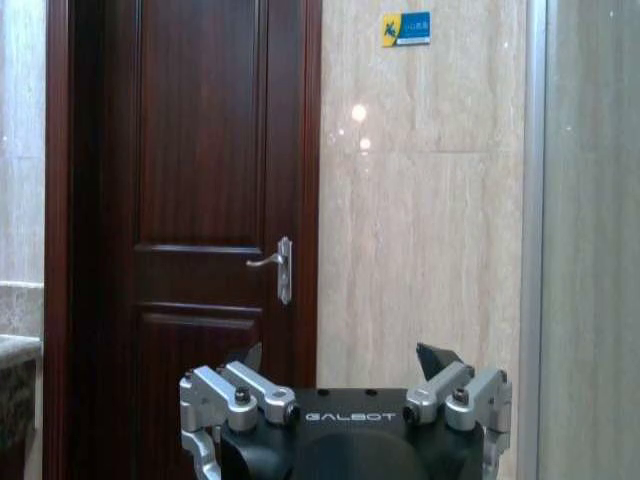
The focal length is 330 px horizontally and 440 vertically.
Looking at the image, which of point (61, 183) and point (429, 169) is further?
point (61, 183)

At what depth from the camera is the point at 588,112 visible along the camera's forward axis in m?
0.706

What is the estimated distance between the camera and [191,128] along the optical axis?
1.037 meters

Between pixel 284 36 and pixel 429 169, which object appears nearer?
pixel 429 169

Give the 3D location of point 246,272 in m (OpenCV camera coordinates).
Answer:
(-0.236, 0.064, 1.001)

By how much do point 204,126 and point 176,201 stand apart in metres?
0.201

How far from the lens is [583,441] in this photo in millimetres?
718

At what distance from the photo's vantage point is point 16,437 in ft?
3.049

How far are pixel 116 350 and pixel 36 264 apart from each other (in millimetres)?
308

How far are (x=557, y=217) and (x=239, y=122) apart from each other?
88.0 centimetres

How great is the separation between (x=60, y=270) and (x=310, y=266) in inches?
30.06

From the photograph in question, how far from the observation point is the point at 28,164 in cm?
101.3

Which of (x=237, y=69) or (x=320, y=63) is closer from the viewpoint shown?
(x=320, y=63)

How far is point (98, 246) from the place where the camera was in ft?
3.474

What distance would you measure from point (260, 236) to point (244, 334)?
0.761 feet

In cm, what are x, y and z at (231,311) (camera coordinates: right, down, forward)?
(-28.4, 15.6, 100.5)

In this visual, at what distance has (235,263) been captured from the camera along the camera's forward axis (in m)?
1.005

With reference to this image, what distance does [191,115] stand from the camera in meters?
1.038

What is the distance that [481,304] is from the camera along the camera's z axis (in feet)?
2.694

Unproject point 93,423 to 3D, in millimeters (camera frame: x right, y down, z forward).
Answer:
(-745, 436, 1044)

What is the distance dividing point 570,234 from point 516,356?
0.255 m
